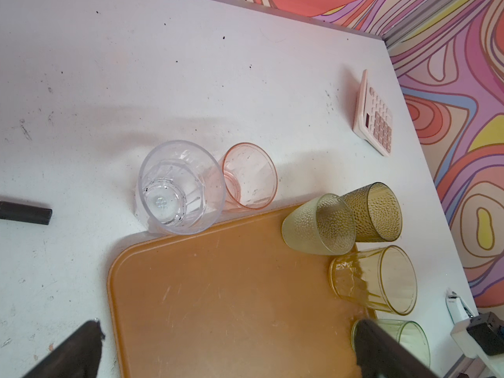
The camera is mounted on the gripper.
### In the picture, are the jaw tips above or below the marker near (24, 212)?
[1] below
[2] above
1

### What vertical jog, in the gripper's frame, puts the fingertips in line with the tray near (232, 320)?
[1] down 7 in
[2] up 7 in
1

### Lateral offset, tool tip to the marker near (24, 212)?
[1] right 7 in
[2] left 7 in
2

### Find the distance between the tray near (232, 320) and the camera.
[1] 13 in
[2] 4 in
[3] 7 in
1

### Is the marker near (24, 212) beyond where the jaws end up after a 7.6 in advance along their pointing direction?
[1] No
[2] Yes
1

